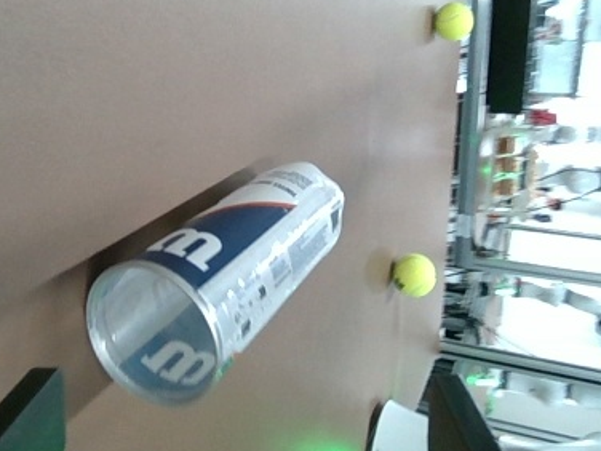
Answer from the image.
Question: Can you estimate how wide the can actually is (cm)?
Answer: 6.9 centimetres

